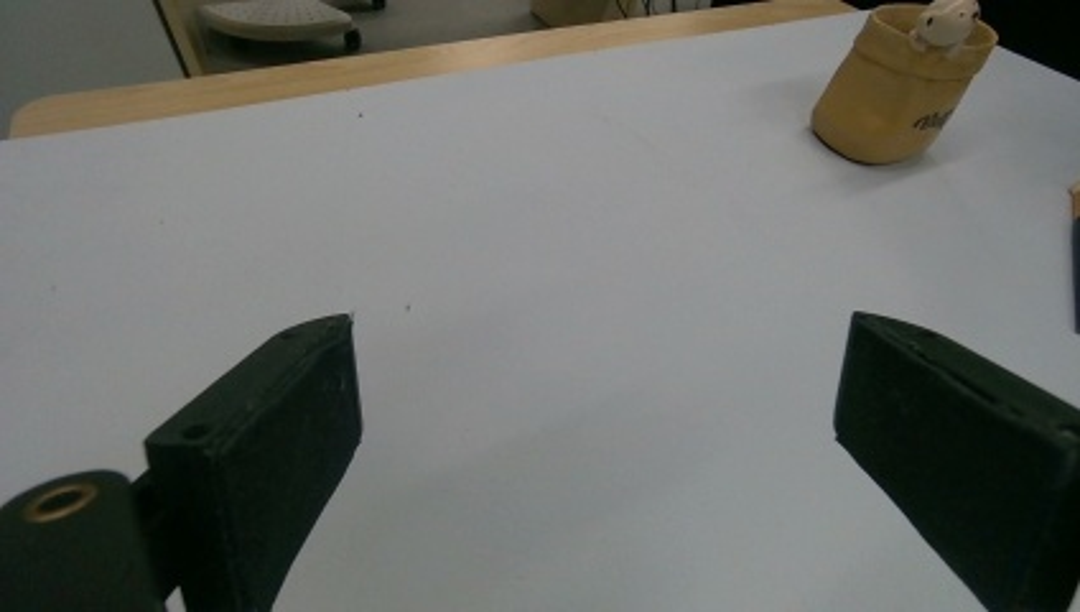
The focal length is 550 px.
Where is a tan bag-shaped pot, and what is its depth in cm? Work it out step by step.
Position in the image: (897, 85)
Opposite edges: (851, 50), (950, 113)
Size in the image = sqrt((950 - 851)^2 + (113 - 50)^2) = 117 px
True size: about 7.3 cm
Distance = focal length * true size / size in the image = 550 * 7.3 / 117 = 34.3 cm
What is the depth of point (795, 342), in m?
0.25
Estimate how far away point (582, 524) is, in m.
0.19
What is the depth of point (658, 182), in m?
0.33
